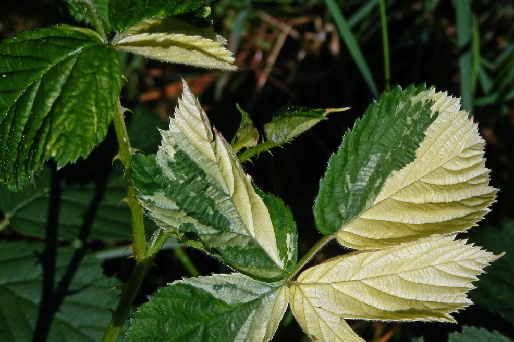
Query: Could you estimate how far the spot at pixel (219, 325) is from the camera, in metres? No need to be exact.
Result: 0.27 metres
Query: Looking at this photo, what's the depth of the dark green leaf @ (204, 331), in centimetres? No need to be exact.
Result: 26 centimetres
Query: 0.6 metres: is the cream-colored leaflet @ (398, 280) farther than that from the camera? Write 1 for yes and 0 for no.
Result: 0
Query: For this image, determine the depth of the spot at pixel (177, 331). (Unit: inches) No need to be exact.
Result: 10 inches
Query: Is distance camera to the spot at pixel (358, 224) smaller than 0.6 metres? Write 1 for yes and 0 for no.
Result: 1
